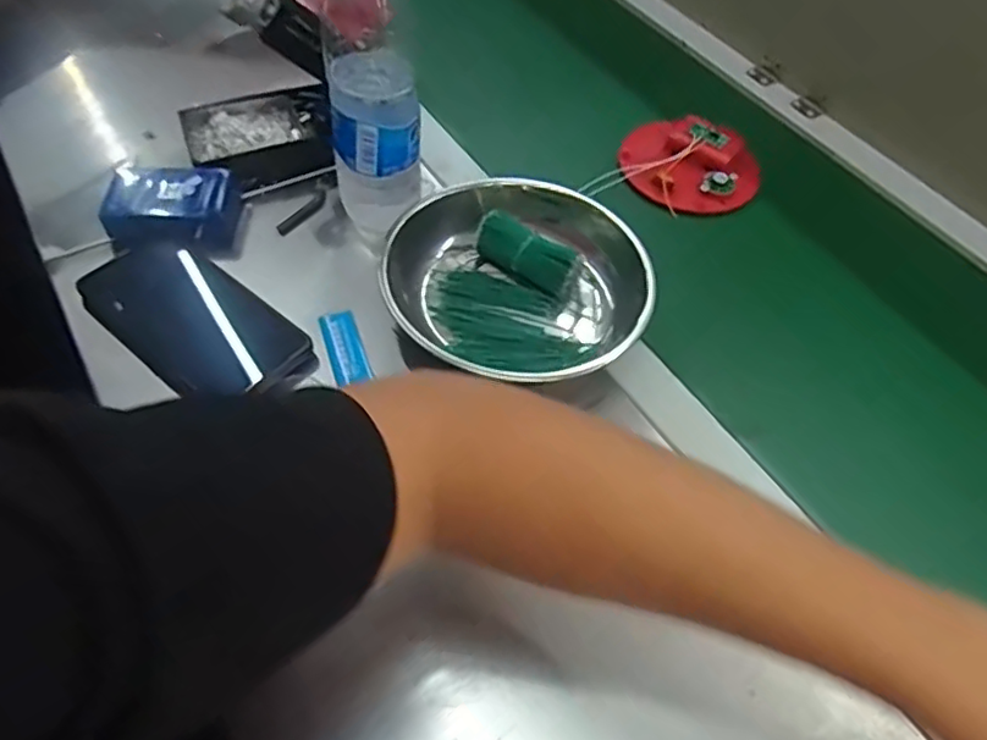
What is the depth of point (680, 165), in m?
0.61
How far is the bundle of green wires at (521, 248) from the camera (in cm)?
52.3
